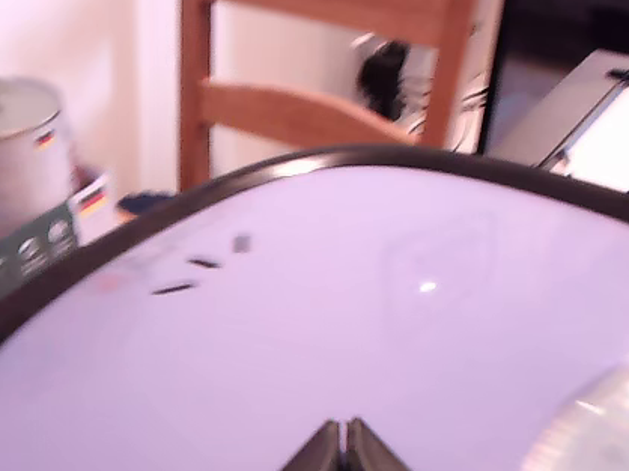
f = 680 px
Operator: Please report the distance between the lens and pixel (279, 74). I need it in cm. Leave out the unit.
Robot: 104.4
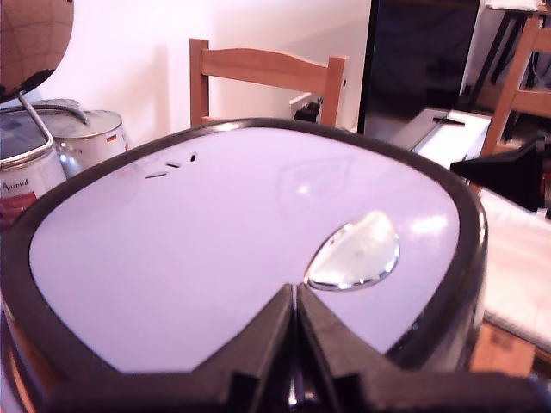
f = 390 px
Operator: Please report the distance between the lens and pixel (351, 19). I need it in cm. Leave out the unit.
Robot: 138.4
